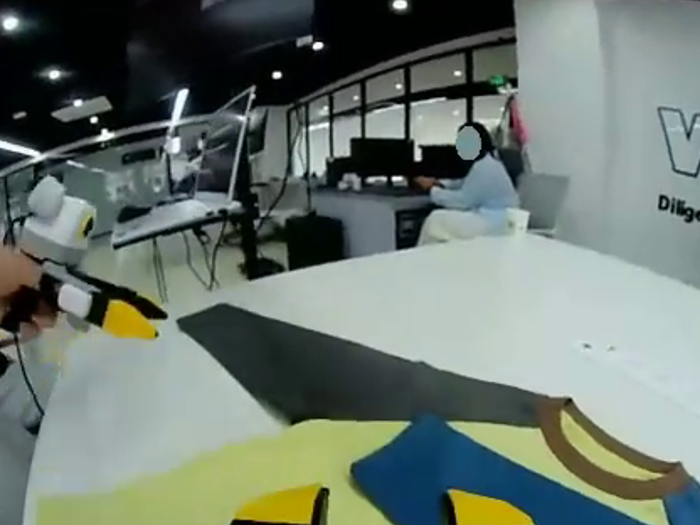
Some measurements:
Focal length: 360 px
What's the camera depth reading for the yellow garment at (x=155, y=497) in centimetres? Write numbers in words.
Eighteen centimetres.
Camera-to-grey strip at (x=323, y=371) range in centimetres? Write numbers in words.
Thirty-three centimetres.
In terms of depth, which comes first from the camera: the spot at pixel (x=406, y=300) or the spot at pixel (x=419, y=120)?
The spot at pixel (x=406, y=300).
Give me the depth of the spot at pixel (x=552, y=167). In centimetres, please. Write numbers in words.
Two hundred twenty-one centimetres.
